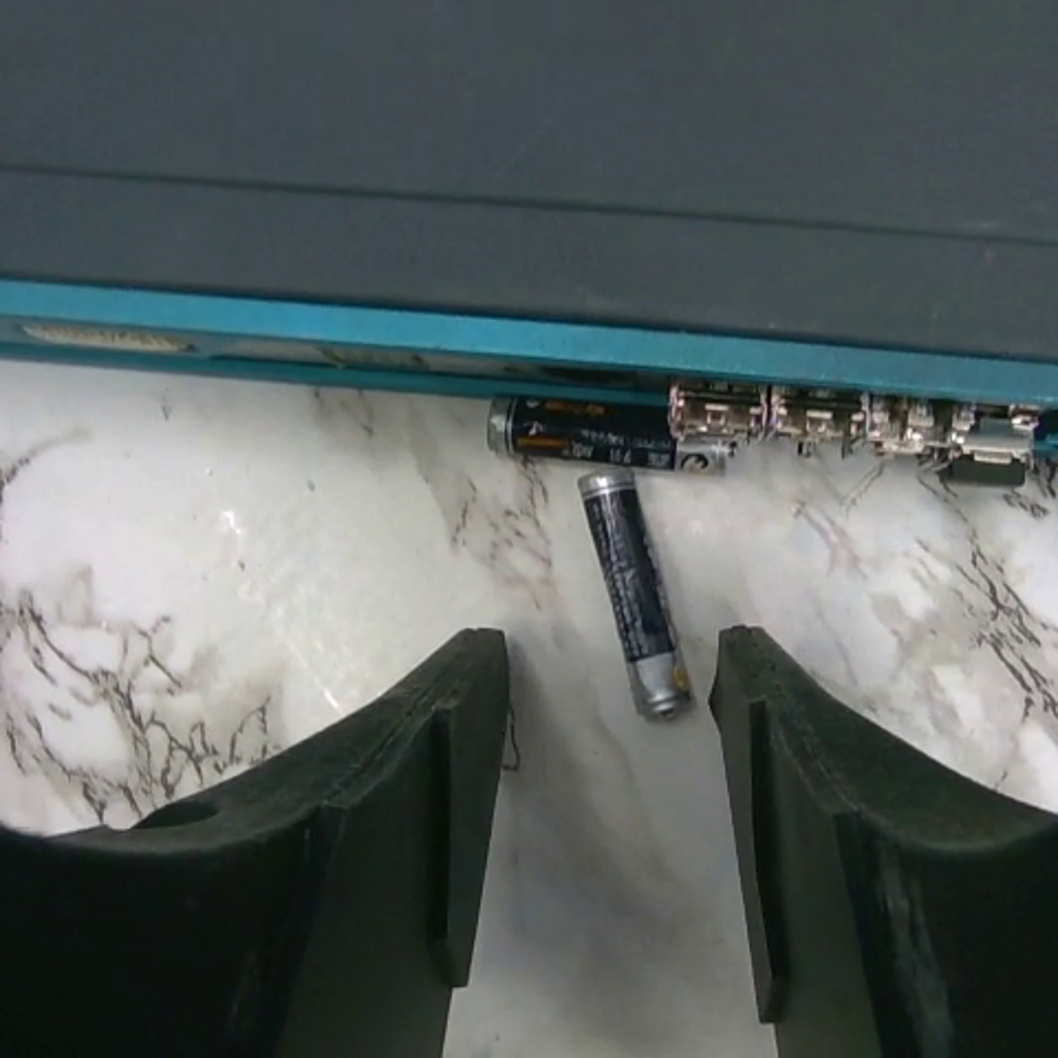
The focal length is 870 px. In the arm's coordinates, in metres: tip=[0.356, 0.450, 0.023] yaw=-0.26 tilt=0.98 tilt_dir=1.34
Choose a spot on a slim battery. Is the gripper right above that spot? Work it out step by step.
Slim battery: pixel (657, 677)
Spot straight below the gripper: (612, 647)
Error right in the picture ≈ 0.008 m
Error up in the picture ≈ -0.005 m
Picture right, in the arm's axes = (cos(yaw), sin(yaw)) = (cos(-0.26), sin(-0.26)) = (0.966, -0.257)
Picture up, in the arm's axes = (-sin(yaw), cos(yaw)) = (0.257, 0.966)
Move = error right * picture right + error up * picture up = 0.008 * (0.966, -0.257) + (-0.005) * (0.257, 0.966) = (0.006, -0.007) m
Goal = tip + move = (0.356, 0.450) + (0.006, -0.007) = (0.362, 0.443) m
Distance to move = sqrt(0.006^2 + (-0.007)^2) = 0.009 m
Lined up (within 0.02 m)? 0.009 < 0.02, so yes
